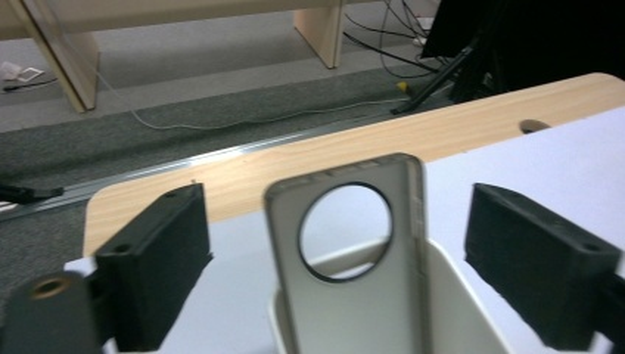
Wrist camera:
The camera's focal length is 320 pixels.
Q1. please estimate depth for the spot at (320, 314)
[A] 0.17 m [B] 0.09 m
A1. A

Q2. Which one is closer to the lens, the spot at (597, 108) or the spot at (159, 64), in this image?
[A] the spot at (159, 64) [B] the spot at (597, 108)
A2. B

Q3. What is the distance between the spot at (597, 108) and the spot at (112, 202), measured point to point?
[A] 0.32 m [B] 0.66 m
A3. B

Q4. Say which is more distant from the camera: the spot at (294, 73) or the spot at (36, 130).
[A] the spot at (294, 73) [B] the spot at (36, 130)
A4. A

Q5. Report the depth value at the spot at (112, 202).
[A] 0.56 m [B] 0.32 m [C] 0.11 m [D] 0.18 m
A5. B

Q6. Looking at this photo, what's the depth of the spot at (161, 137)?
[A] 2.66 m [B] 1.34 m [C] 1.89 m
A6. B

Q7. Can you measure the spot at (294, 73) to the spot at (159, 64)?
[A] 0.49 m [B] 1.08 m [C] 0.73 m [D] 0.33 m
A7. C

